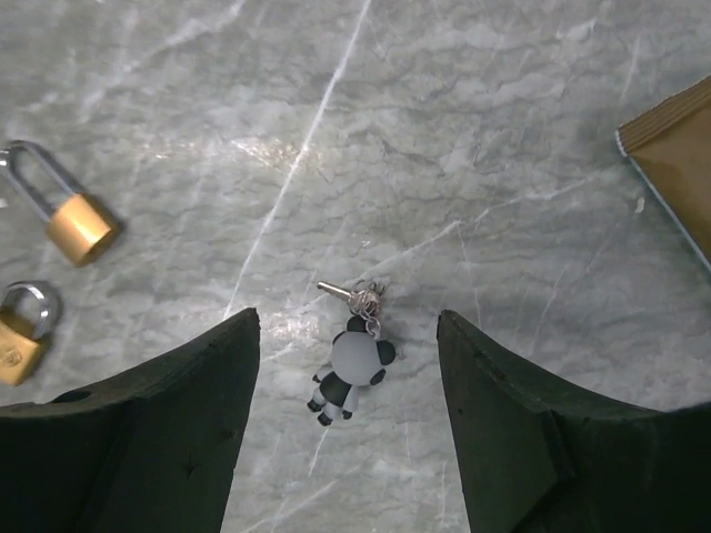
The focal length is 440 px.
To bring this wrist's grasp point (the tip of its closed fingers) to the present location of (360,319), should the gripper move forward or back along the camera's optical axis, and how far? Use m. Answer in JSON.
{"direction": "forward", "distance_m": 0.063}

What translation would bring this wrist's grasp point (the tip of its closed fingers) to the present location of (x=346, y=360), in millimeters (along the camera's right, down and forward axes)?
(-3, 28, 62)

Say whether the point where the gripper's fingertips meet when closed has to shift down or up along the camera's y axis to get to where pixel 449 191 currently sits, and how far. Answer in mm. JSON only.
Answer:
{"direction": "up", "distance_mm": 53}

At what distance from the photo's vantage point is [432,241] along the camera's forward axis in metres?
0.214

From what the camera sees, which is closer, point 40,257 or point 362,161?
point 362,161

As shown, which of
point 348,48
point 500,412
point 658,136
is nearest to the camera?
point 500,412

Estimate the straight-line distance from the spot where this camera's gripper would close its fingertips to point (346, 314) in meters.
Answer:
0.076

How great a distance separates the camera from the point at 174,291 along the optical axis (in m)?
0.233

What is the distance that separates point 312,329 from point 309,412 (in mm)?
47

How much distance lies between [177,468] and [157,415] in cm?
1.5

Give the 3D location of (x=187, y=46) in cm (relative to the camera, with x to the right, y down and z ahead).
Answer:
(-8.7, -10.8, 21.4)

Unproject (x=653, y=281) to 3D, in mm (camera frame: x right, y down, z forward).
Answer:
(138, 8, 206)

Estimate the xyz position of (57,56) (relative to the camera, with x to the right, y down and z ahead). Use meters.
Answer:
(-0.157, -0.107, 0.221)

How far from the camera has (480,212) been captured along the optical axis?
0.689 ft

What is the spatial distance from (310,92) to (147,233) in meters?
0.113

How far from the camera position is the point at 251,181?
0.721ft

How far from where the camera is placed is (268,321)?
0.230 meters

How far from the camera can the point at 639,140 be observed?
0.179 metres

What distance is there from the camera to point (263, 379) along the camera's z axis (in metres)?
0.235

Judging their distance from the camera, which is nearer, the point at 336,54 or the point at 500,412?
the point at 500,412

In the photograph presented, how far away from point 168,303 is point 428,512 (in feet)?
0.593

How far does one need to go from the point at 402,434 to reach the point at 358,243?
0.341ft

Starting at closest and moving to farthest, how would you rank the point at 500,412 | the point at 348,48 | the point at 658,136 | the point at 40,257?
the point at 500,412, the point at 658,136, the point at 348,48, the point at 40,257

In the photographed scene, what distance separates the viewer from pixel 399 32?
0.202m

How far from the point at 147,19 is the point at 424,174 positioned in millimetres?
158

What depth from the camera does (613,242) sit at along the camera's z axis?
0.673 ft
